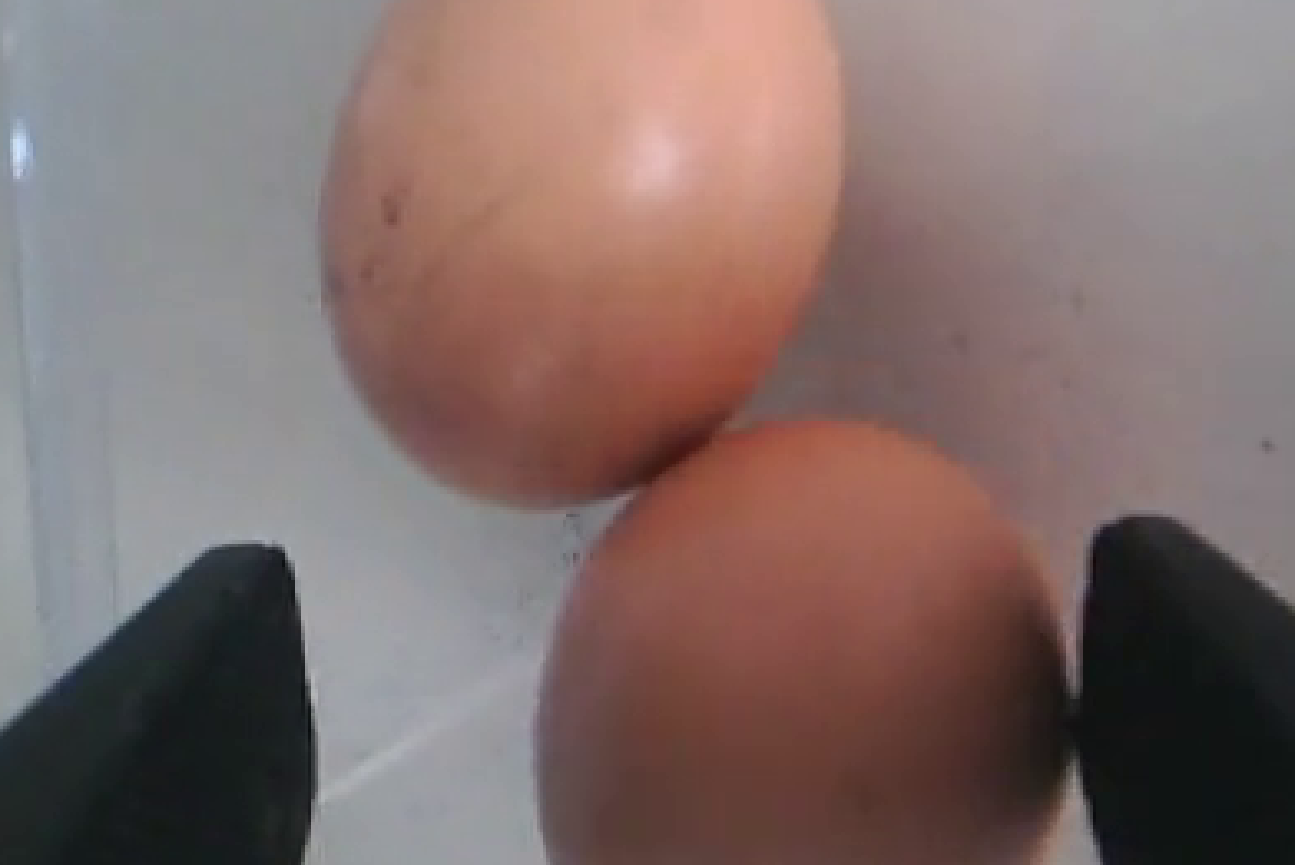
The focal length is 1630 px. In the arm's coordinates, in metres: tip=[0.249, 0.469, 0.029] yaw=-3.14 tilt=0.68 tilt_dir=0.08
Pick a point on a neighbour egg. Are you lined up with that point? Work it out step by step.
Neighbour egg: at (581, 183)
Going straight down, the gripper lands at: (689, 655)
Offset right in the image ~ -0.014 m
Offset up in the image ~ 0.032 m
Image right, in the arm's axes = (cos(yaw), sin(yaw)) = (cos(-3.14), sin(-3.14)) = (-1.000, -0.002)
Image up, in the arm's axes = (-sin(yaw), cos(yaw)) = (0.002, -1.000)
Move = offset right * image right + offset up * image up = -0.014 * (-1.000, -0.002) + 0.032 * (0.002, -1.000) = (0.014, -0.032) m
New position = tip + move = (0.249, 0.469) + (0.014, -0.032) = (0.263, 0.437) m
Length of the move = sqrt(0.014**2 + (-0.032)**2) = 0.035 m
Lined up (within 0.02 m)? 0.035 >= 0.02, so no
